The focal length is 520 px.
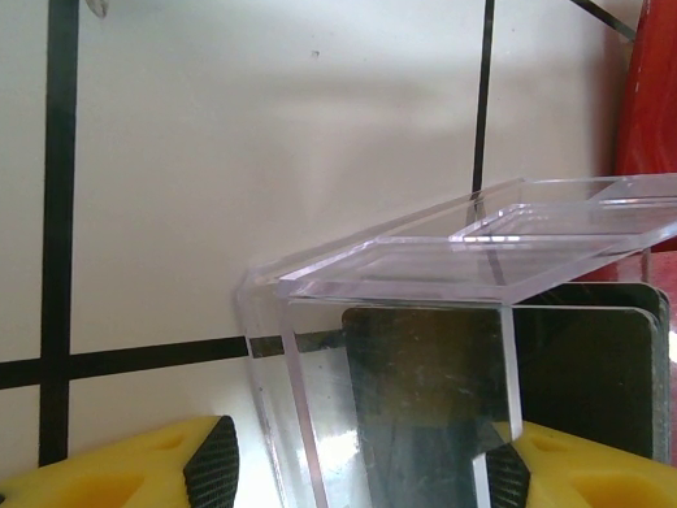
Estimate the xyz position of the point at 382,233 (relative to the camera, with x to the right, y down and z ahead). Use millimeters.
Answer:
(10, -5, 117)

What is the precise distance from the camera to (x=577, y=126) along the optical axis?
16.9 cm

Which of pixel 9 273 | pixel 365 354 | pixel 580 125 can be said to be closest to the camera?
pixel 9 273

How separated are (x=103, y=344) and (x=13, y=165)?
0.097 feet

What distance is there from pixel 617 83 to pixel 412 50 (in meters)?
0.109

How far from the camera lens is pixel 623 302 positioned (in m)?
0.081

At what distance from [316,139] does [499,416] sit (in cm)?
6.2

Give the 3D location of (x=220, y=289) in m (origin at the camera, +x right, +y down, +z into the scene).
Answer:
(-0.021, 0.006, 0.094)

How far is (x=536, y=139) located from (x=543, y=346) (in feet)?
0.287

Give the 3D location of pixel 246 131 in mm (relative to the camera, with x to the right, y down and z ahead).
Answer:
(-17, -22, 94)

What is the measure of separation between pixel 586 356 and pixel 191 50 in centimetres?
8.3

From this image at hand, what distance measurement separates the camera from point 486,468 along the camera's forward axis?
8.6 cm

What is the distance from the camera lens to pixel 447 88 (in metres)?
0.127

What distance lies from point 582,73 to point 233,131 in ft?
0.428

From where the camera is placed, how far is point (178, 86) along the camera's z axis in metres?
0.085

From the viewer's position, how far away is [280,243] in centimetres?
10.0

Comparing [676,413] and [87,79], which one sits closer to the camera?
[87,79]

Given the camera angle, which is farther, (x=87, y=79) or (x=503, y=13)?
(x=503, y=13)

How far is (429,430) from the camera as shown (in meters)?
0.087

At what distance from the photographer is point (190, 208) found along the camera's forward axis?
0.089 metres

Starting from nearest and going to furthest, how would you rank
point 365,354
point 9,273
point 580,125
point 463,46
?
point 9,273 < point 365,354 < point 463,46 < point 580,125

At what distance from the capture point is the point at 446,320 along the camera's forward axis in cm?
8.1

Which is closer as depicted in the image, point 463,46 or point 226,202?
point 226,202
